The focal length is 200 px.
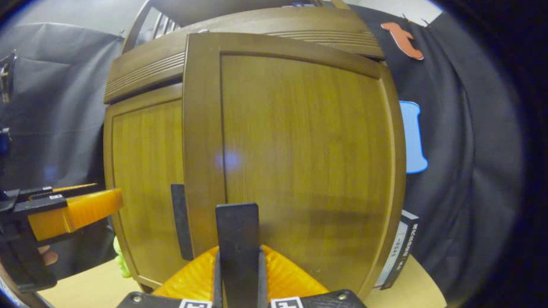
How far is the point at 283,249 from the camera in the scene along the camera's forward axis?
16.1 centimetres

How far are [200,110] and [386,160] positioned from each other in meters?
0.22

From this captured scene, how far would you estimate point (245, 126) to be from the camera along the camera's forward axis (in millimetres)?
158

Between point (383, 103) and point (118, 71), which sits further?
point (118, 71)

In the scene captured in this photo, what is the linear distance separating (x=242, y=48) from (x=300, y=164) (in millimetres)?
135

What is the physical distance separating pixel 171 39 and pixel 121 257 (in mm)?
691

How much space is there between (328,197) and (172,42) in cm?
40.0

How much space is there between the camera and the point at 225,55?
6.08 inches

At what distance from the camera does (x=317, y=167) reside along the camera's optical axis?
0.17m

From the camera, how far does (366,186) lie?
0.20 metres

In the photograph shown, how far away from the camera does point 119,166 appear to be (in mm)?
295

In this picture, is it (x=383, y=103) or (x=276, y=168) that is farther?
(x=383, y=103)

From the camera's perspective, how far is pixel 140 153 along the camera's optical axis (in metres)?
0.29

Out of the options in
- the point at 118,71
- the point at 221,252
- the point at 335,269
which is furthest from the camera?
the point at 118,71

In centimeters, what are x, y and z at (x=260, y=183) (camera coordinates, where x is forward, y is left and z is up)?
(15.9, 1.1, -2.8)

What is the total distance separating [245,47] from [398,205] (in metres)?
0.28

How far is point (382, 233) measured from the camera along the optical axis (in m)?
0.21

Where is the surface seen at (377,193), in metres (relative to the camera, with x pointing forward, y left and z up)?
(0.204, -0.129, -0.050)

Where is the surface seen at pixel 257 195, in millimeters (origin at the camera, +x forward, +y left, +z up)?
(157, 14, -40)

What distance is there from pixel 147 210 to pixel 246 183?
0.26 metres

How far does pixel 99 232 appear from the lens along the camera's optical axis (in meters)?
0.51

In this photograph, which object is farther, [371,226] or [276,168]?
[371,226]

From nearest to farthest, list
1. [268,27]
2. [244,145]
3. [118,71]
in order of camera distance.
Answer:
[244,145], [268,27], [118,71]
